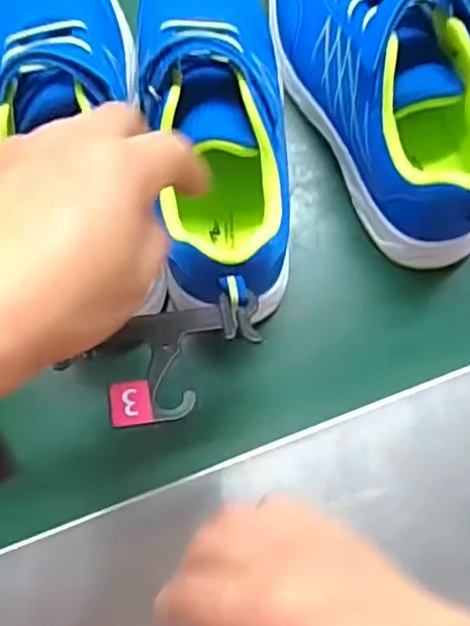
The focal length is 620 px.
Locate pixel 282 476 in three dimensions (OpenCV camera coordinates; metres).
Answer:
(0.027, 0.093, 0.349)

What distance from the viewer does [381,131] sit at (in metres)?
0.364

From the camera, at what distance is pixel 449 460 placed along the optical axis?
13.78 inches

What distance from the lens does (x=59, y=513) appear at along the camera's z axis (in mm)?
381

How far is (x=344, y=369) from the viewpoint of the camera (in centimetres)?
40.8

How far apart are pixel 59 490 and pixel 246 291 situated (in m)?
0.178

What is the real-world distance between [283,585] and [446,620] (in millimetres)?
69

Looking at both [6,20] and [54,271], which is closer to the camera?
[54,271]

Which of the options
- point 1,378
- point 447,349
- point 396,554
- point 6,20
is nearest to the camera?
point 1,378

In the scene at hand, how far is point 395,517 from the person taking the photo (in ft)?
1.110

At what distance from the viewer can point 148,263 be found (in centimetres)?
22.5

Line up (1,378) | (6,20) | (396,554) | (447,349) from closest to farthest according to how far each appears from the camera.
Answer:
(1,378) → (396,554) → (6,20) → (447,349)

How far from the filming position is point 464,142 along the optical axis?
401mm

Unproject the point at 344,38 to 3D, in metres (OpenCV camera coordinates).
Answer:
(0.066, -0.164, 0.391)

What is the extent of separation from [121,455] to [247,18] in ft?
0.949

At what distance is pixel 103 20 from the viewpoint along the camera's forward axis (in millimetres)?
389

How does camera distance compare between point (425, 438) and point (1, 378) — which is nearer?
point (1, 378)

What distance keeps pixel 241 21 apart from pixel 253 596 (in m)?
0.343

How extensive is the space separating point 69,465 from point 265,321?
0.502 feet

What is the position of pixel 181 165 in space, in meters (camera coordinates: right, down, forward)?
(-0.020, -0.055, 0.240)

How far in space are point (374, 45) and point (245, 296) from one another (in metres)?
0.160

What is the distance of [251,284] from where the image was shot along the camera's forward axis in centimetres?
32.4

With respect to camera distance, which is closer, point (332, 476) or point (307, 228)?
point (332, 476)
